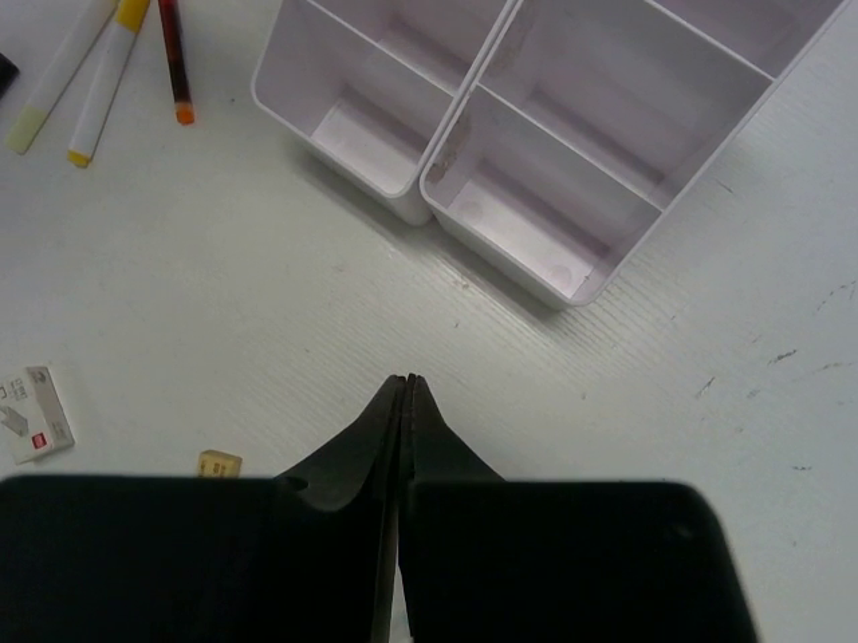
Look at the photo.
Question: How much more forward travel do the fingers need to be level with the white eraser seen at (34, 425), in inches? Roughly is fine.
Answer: 3 in

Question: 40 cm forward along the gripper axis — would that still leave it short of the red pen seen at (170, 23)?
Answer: No

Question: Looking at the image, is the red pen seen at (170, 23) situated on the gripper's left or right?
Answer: Left

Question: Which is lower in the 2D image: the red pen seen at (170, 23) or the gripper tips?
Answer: The gripper tips

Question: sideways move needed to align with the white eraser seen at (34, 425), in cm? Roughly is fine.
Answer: Left by 24 cm

